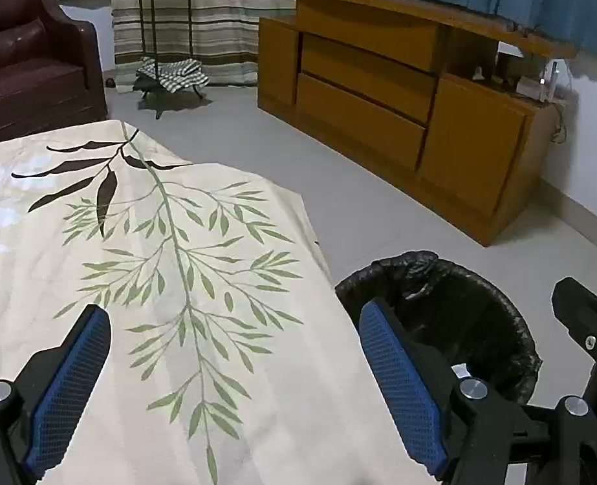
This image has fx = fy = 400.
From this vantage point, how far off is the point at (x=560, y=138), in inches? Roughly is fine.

Its depth is about 50in.

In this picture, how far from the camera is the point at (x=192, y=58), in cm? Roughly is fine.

Estimated at 198cm.

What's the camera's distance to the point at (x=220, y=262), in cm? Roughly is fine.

Somewhere near 28cm.

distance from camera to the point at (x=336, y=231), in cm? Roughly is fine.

129cm, roughly.

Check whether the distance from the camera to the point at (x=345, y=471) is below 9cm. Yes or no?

No.

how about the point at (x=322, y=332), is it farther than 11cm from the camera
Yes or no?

Yes.

